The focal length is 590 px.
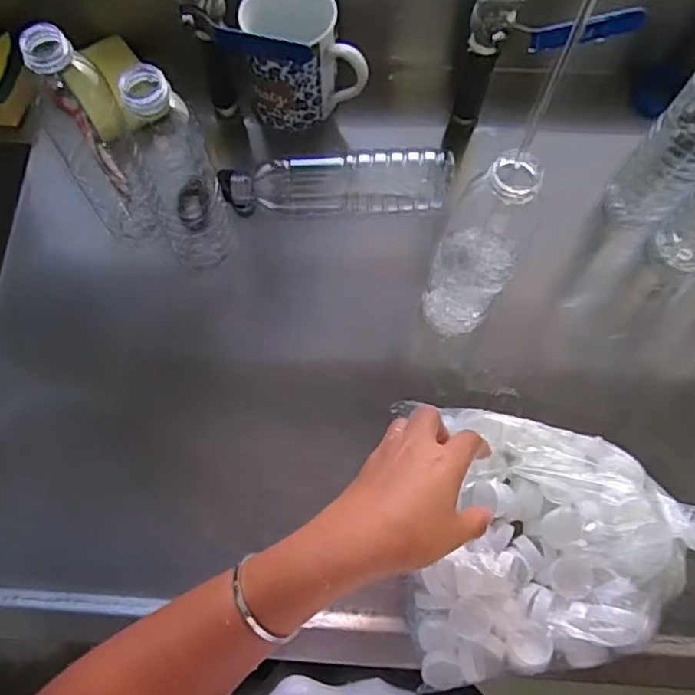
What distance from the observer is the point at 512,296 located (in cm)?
67.0

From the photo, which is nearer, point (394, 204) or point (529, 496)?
point (529, 496)

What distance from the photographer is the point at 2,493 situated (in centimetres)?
49.8

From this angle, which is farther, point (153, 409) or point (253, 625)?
point (153, 409)

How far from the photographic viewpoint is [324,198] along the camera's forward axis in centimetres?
59.3

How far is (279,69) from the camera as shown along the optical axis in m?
0.571

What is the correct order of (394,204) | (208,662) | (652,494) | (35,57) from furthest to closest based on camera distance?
1. (394,204)
2. (652,494)
3. (35,57)
4. (208,662)

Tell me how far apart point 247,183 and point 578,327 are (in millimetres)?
382

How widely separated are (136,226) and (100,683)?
0.419 meters

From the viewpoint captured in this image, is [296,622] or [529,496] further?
[529,496]

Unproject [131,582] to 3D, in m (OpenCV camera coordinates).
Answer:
(-0.189, 0.206, 0.487)

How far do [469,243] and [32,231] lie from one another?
0.405 meters

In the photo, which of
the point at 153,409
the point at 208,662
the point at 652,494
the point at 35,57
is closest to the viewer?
the point at 208,662

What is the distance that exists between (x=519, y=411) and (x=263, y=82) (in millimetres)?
395

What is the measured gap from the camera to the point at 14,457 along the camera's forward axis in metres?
0.509

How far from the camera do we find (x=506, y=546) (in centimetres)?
46.2

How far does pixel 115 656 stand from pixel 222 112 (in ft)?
1.757

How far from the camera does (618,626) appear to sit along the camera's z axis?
0.408 metres

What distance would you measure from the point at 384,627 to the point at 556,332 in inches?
14.94

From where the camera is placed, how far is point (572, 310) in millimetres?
657

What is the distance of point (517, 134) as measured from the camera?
2.111 feet

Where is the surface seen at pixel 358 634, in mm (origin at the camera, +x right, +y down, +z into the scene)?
(9, 232, 455)

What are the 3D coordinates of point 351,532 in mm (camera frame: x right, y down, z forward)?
(2, 103, 317)
